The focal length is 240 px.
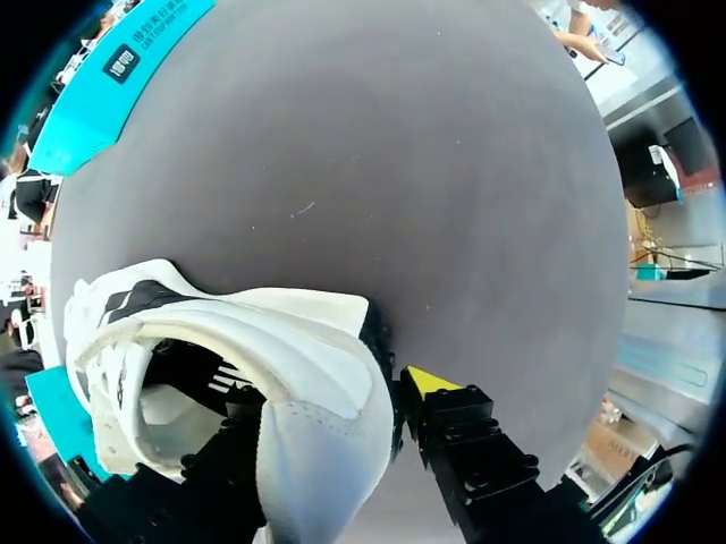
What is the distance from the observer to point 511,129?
0.141 meters

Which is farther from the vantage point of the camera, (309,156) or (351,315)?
(309,156)

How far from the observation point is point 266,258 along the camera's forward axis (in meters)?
0.146

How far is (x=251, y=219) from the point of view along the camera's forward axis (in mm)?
146

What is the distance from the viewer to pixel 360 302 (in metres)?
0.132

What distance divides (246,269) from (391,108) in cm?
15.4

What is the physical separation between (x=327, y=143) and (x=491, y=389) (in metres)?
0.212

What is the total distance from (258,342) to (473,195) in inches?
5.99

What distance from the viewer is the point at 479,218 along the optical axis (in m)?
0.143

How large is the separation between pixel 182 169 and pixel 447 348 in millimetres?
250

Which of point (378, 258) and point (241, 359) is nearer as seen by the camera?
point (241, 359)

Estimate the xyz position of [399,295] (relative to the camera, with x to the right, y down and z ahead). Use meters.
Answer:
(0.024, 0.011, 0.145)

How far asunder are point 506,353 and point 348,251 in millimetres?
133

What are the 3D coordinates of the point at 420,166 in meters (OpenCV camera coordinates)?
(0.039, -0.074, 0.144)

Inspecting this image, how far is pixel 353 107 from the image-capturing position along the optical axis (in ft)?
0.471

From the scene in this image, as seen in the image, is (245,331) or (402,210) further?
(402,210)

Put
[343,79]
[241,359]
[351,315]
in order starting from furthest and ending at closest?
[343,79] > [351,315] > [241,359]

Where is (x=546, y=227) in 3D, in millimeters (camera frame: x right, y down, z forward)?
(143, -39, 142)

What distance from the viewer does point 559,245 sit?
14.2cm

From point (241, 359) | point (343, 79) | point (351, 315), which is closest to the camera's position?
point (241, 359)

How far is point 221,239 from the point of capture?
14.6 cm

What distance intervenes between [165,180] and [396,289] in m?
0.216

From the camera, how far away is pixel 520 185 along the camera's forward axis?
0.466 feet
